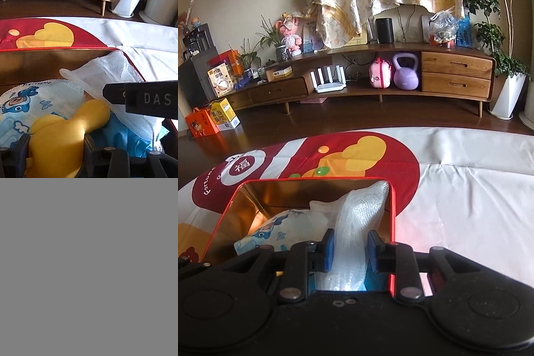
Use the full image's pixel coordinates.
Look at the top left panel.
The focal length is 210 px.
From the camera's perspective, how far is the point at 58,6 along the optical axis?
5.007 feet

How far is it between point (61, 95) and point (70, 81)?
0.80 inches

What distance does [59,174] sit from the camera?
0.384 ft

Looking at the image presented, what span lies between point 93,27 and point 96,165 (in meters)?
0.353

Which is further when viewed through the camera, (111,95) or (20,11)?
(20,11)

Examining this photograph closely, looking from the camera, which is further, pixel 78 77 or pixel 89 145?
pixel 78 77

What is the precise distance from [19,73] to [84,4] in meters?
1.596

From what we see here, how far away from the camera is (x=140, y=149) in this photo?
0.147 metres

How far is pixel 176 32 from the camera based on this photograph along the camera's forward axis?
0.512 meters

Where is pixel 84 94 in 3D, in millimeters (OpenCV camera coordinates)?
(-4, 5, 202)

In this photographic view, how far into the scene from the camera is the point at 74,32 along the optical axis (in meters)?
0.375

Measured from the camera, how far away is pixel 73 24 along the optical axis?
1.306 feet

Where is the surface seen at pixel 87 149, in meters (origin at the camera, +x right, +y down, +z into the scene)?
(0.000, 0.034, 0.114)

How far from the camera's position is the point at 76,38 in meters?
0.362

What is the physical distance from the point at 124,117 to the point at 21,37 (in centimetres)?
24.2

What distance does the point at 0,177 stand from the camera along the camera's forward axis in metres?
0.069

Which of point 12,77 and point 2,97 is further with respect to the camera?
point 12,77

